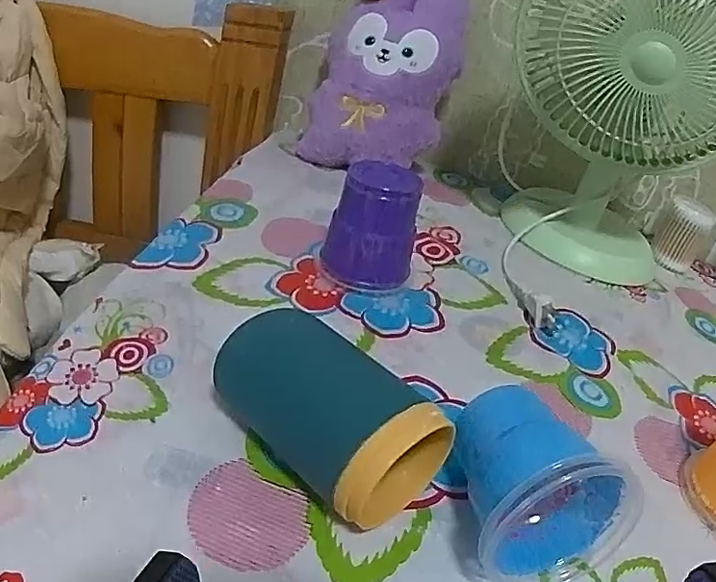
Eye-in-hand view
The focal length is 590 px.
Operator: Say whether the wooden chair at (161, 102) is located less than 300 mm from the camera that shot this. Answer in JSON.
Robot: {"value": false}
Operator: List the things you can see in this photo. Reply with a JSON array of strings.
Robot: ["wooden chair", "beige cloth", "purple plush toy", "green fan", "clear container of cotton swabs", "purple cup", "teal and yellow container", "blue cup", "orange object", "white cable with plug", "floral tablecloth"]
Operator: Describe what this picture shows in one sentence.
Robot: A table with a floral cloth holds a purple cup, a blue cup and a teal and yellow container lying on its side, with a purple plush toy and a green fan behind them and a wooden chair to the left.
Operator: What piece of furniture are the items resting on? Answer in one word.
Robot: Table
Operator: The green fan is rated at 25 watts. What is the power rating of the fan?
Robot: 25 watts
